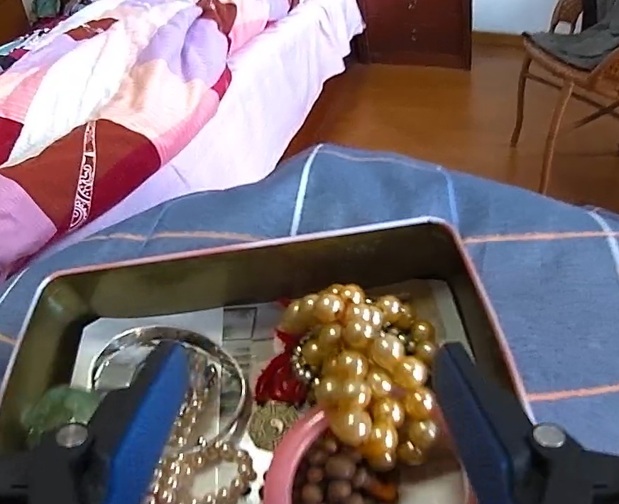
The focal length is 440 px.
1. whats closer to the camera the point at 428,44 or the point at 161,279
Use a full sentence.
Comparing how far the point at 428,44 and the point at 161,279 are from the camera, the nearer is the point at 161,279.
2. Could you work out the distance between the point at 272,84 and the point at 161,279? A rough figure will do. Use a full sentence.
From the point at 272,84 to the point at 161,279 it is 0.95 m.
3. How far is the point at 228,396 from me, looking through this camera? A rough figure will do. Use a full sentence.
The camera's distance to the point at 228,396 comes out to 0.18 m.
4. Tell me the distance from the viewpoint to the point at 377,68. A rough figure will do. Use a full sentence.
The range from the camera to the point at 377,68 is 1.89 m.
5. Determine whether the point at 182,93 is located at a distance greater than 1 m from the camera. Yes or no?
No
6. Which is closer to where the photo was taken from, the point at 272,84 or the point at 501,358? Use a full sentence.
Of the point at 272,84 and the point at 501,358, nearest the camera position is the point at 501,358.
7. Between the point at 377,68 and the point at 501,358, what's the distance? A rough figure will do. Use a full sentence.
The distance of the point at 377,68 from the point at 501,358 is about 1.98 m.
